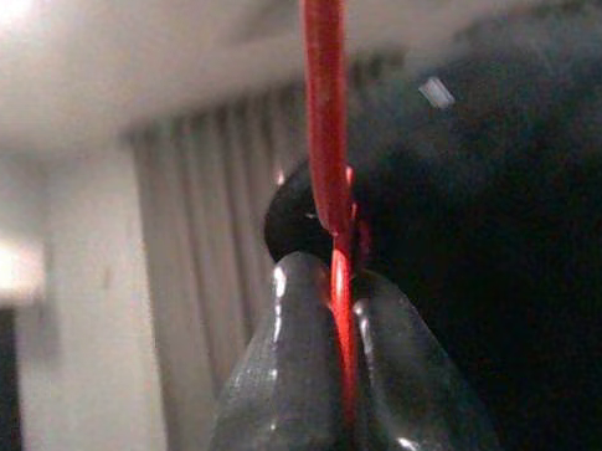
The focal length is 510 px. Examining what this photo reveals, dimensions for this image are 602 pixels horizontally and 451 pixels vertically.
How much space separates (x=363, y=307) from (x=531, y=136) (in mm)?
44

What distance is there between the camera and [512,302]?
0.10 metres

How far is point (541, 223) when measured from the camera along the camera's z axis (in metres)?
0.10

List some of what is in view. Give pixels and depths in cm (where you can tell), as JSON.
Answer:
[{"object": "red hanger", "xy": [319, 71]}, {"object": "dark garment", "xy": [538, 268], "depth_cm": 9.4}]

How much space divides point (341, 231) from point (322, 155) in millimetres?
15

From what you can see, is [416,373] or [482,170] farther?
[482,170]

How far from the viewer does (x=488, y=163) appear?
0.317 feet

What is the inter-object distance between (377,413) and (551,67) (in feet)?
0.23

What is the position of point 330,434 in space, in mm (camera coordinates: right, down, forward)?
(3, 22, 54)

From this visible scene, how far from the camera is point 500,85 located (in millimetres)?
90

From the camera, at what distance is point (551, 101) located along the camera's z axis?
8.8 cm

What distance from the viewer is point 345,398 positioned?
6.2cm

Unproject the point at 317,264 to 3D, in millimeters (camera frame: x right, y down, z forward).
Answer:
(2, 6, 79)

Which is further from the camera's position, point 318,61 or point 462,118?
point 462,118

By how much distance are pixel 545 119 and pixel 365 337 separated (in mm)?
52

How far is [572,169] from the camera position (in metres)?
0.09

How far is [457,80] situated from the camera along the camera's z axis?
0.09 m
